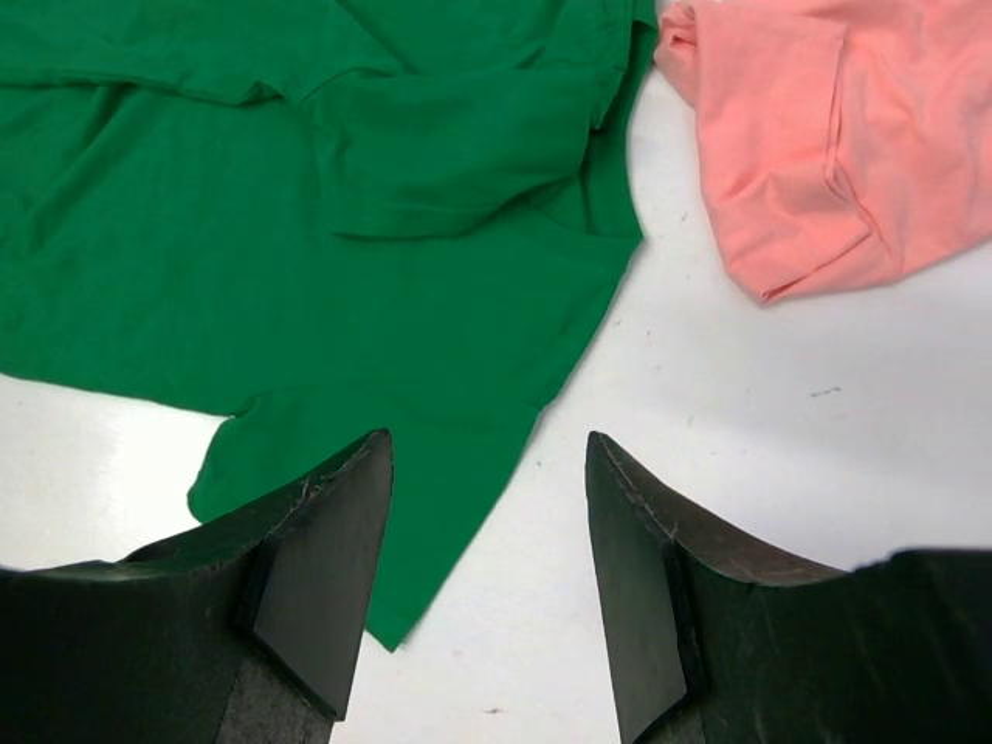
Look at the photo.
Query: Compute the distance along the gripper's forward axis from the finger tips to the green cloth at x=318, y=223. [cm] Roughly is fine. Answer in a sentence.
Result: The green cloth at x=318, y=223 lies ahead of the gripper tips, along the gripper axis, by 24 centimeters.
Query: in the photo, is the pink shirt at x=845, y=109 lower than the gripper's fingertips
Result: No.
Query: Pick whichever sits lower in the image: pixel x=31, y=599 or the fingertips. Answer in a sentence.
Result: Pixel x=31, y=599 is lower in the image.
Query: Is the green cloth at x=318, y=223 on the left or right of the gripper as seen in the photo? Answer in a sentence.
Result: From the hand's current position, the green cloth at x=318, y=223 is to the left.
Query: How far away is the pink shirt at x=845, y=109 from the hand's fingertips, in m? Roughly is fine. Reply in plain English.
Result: Straight-line range from the fingertips to the pink shirt at x=845, y=109: 0.34 meters.
